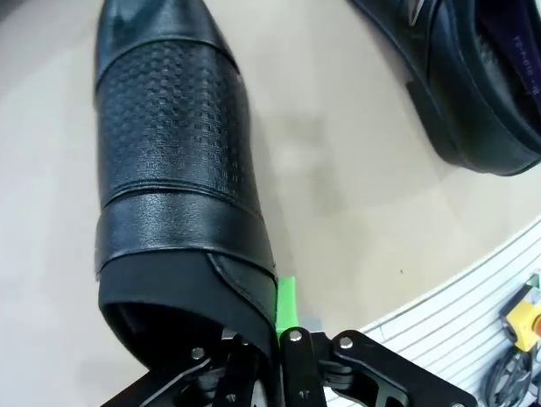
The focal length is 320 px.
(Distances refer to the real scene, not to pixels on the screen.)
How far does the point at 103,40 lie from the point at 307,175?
0.495 ft

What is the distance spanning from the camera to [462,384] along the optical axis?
42.0 centimetres

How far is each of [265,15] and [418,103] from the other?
11.8 cm

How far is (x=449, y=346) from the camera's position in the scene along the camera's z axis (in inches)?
15.71

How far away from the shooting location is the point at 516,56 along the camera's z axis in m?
0.132

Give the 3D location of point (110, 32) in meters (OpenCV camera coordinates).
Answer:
(-0.089, -0.096, 0.144)

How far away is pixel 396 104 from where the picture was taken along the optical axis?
0.656ft

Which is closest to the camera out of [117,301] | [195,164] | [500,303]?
[117,301]

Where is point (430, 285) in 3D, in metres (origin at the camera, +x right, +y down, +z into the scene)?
(0.127, 0.065, 0.225)

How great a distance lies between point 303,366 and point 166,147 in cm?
8.9

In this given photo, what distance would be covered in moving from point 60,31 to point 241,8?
0.132 m

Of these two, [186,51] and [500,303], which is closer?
[186,51]

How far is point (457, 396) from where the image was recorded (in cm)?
6.6

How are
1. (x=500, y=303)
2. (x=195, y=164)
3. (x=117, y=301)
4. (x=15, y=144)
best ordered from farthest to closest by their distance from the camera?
(x=500, y=303) → (x=15, y=144) → (x=195, y=164) → (x=117, y=301)

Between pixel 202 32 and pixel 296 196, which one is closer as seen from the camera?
pixel 202 32

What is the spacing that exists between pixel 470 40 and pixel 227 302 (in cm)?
16.0

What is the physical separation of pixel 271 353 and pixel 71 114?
193mm

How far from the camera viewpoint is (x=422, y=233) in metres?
0.217

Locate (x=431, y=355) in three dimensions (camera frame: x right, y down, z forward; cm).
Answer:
(24.2, 22.7, 39.8)

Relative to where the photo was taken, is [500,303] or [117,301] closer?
[117,301]

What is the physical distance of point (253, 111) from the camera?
19.3 cm

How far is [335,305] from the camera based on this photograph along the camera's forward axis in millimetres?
219

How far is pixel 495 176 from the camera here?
21.7cm
